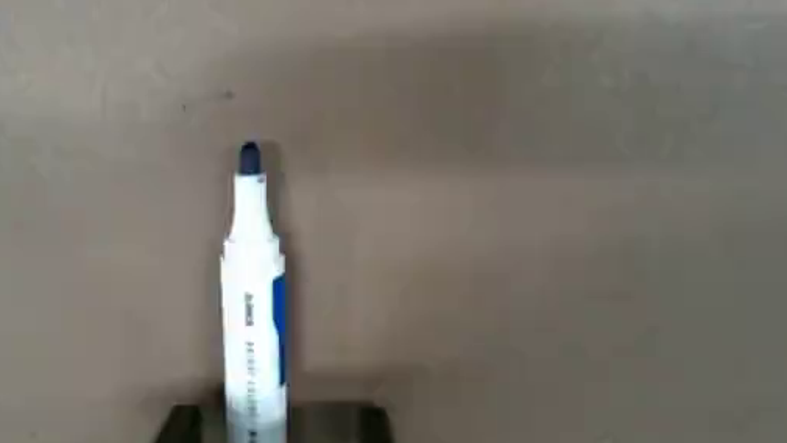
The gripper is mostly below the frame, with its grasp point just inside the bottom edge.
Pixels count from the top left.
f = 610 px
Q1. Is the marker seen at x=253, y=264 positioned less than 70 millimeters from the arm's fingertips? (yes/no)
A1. yes

